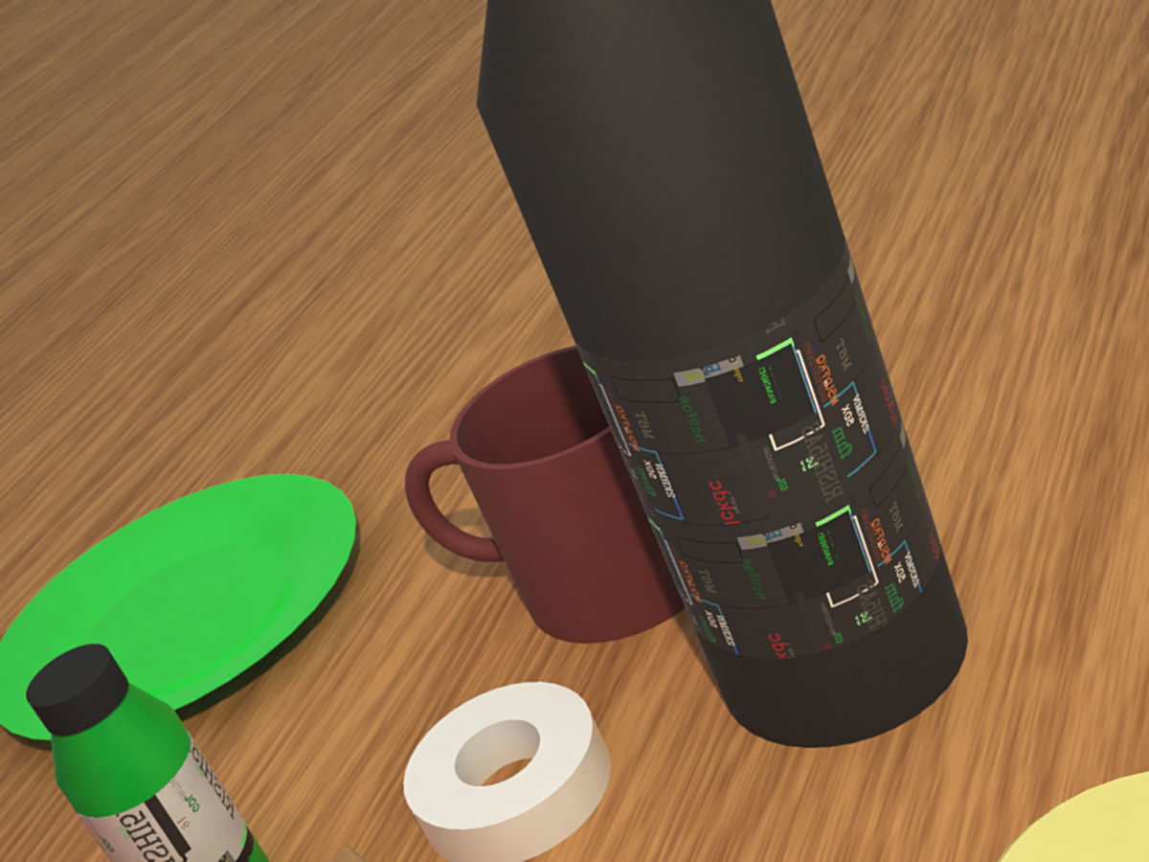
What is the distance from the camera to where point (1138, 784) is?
33.7cm

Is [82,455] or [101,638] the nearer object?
[101,638]

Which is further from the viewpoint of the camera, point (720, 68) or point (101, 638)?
point (101, 638)

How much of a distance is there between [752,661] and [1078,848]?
0.702ft

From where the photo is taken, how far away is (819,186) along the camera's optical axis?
47.8cm

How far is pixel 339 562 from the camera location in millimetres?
731

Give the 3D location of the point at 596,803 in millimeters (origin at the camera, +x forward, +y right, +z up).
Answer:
(565, 7, -126)

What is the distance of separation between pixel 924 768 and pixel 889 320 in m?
0.29

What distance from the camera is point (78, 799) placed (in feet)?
1.80

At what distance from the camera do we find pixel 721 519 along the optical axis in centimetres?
50.6

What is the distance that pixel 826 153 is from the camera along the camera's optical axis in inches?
37.28

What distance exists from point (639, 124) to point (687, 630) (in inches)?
9.71

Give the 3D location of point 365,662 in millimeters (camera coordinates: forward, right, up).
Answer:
(688, -86, -95)

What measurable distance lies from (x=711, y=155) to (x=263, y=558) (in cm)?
40.4

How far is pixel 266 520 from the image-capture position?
0.80 m

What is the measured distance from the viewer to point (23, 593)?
0.85 metres

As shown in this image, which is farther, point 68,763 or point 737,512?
point 68,763
